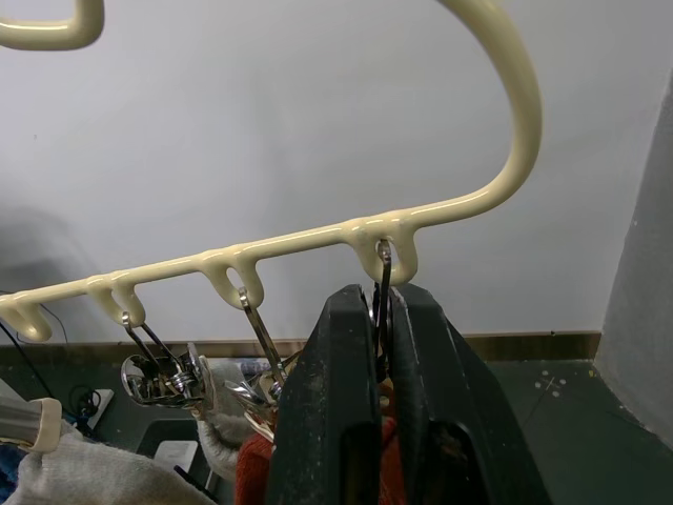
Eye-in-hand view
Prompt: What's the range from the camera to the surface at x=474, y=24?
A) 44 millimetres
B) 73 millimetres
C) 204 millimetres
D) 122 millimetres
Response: B

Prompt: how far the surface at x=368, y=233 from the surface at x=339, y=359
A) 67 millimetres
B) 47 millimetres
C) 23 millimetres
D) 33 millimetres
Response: B

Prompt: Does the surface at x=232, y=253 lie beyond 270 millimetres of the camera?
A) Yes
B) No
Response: B

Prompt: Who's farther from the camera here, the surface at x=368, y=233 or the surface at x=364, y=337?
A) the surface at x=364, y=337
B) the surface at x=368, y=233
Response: B

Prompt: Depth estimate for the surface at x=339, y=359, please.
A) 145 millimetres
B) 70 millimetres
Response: B

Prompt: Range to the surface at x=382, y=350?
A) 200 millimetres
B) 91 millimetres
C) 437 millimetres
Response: B

